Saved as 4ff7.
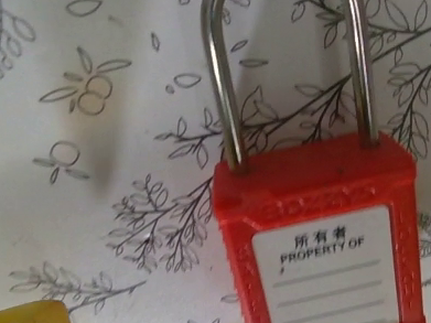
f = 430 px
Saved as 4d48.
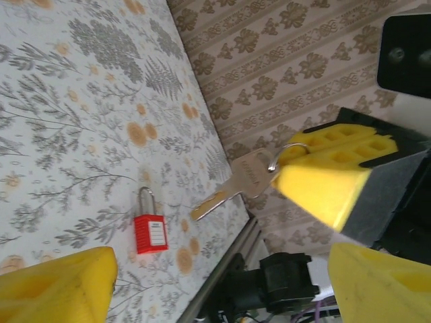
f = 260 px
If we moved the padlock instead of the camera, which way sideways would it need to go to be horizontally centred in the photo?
Right
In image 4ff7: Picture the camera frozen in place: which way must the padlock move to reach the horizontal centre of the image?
Left
